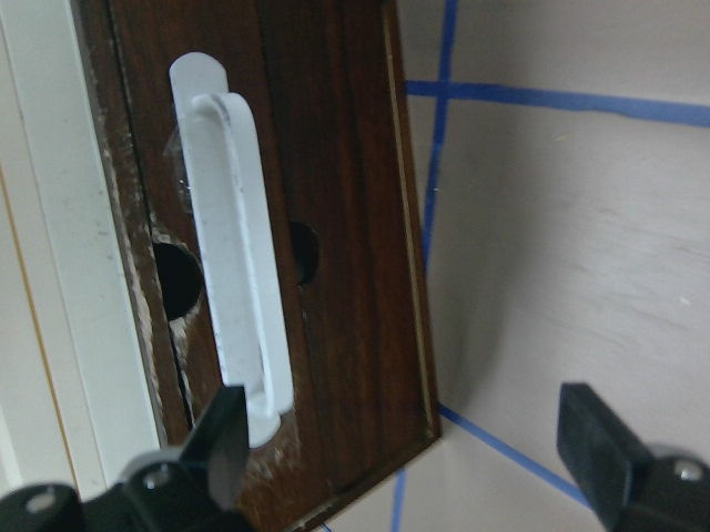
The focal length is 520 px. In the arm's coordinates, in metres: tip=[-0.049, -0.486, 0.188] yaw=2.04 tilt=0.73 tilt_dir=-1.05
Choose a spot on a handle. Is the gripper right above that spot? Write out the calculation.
Handle: pixel (215, 121)
Going straight down, the gripper lands at: (609, 269)
Offset right in the image ≈ -0.140 m
Offset up in the image ≈ 0.084 m
Image right, in the arm's axes = (cos(yaw), sin(yaw)) = (cos(2.04), sin(2.04)) = (-0.452, 0.892)
Image up, in the arm's axes = (-sin(yaw), cos(yaw)) = (-0.892, -0.452)
Move = offset right × image right + offset up × image up = -0.140 × (-0.452, 0.892) + 0.084 × (-0.892, -0.452) = (-0.012, -0.163) m
Target = tip + move = (-0.049, -0.486) + (-0.012, -0.163) = (-0.061, -0.649) m
Length of the move = √((-0.012)² + (-0.163)²) = 0.163 m
Lined up (within 0.02 m)? 0.163 ≥ 0.02, so no
